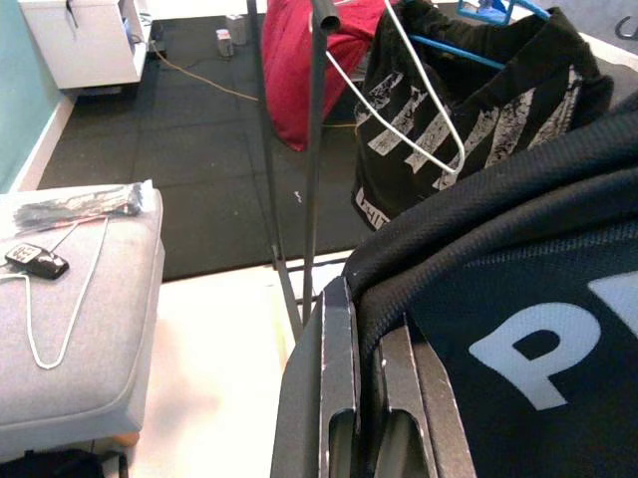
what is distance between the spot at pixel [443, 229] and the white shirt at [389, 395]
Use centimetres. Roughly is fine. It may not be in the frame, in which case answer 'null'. null
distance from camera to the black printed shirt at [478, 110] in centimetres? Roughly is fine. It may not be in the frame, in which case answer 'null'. 51 centimeters
